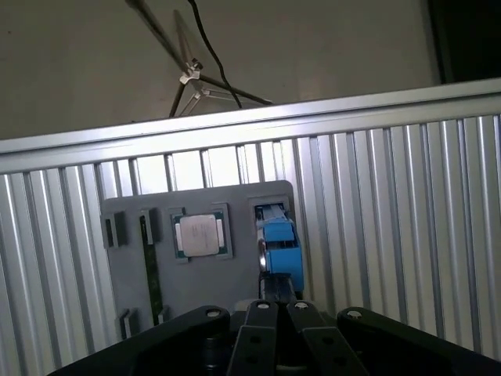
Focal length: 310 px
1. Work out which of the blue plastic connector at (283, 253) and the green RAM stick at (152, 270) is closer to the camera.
Comparing the blue plastic connector at (283, 253) and the green RAM stick at (152, 270), the smaller distance from the camera belongs to the blue plastic connector.
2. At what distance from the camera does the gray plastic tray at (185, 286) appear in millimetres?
Looking through the camera, the gray plastic tray at (185, 286) is about 333 mm away.
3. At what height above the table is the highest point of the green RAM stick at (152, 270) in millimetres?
Measured up from the table, the highest point of the green RAM stick at (152, 270) is at 32 mm.
